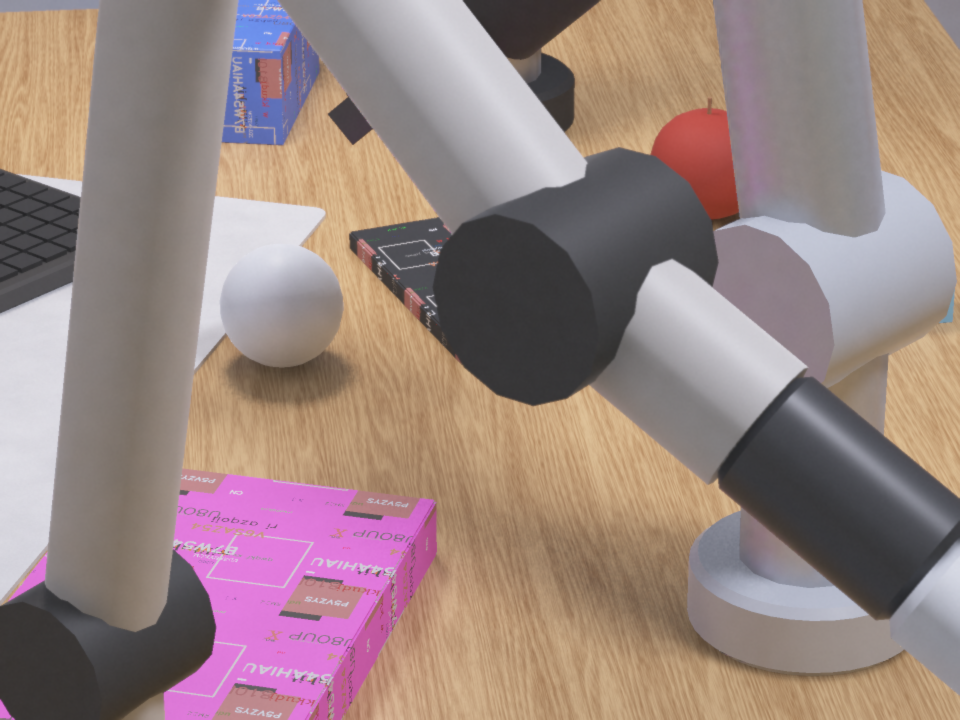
depth to the ball near (281, 305) (cm) = 168
depth to the spot at (390, 522) (cm) = 150
depth to the spot at (722, 560) (cm) = 145
depth to the spot at (931, 698) (cm) = 141
depth to the spot at (400, 83) (cm) = 94
depth to the spot at (425, 184) (cm) = 94
farther object (the spot at (285, 7) | the spot at (763, 123)) = spot at (763, 123)
